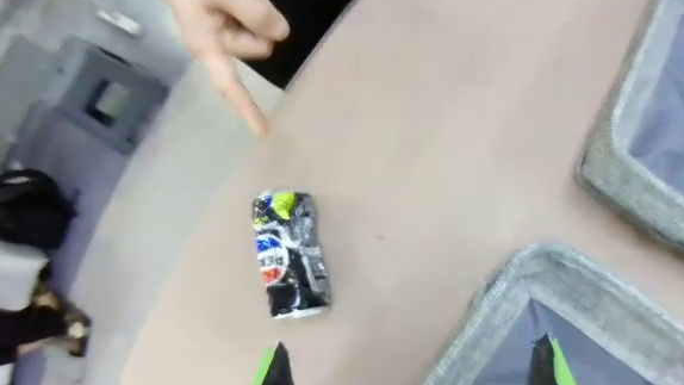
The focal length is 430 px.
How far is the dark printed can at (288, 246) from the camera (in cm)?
35.6
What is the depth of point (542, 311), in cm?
33.7
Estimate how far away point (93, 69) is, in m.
1.27
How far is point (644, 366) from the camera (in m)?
0.31
